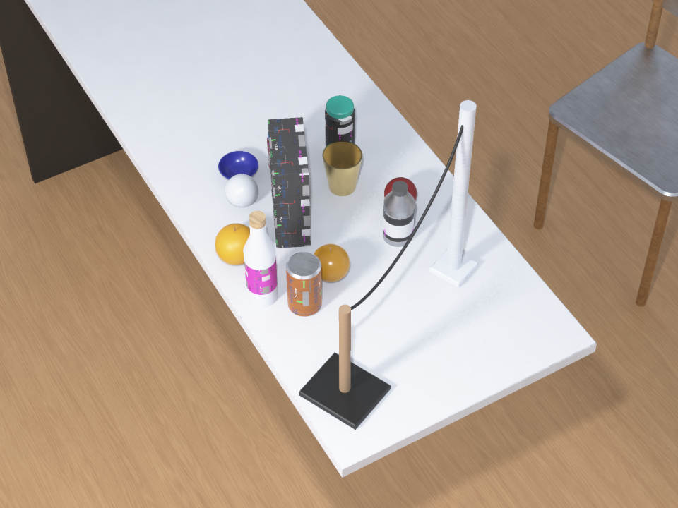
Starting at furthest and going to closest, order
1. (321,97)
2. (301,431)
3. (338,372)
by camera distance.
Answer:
(301,431), (321,97), (338,372)

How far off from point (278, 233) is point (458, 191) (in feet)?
1.306

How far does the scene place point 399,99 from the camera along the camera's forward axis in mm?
4524

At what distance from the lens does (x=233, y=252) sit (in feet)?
9.277

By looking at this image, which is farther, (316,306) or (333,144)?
(333,144)

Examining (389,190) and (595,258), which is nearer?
(389,190)

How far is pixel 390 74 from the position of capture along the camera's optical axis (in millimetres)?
4598

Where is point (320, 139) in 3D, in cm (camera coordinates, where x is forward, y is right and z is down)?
(310.2, -4.0, -24.4)

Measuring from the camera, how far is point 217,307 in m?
4.003

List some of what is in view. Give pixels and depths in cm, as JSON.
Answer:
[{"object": "cup", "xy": [342, 166], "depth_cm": 301.2}, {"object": "ball", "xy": [241, 190], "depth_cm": 293.0}]

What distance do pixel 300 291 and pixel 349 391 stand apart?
0.214m

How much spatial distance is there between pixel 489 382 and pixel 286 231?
0.505 m

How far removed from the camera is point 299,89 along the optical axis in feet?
10.496

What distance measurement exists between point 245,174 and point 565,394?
1276 millimetres

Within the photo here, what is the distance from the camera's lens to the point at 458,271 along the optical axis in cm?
284.9

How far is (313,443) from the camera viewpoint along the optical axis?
3722 mm

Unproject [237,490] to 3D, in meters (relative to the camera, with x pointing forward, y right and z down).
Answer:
(3.634, -0.252, 0.589)

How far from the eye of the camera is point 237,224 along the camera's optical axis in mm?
2856
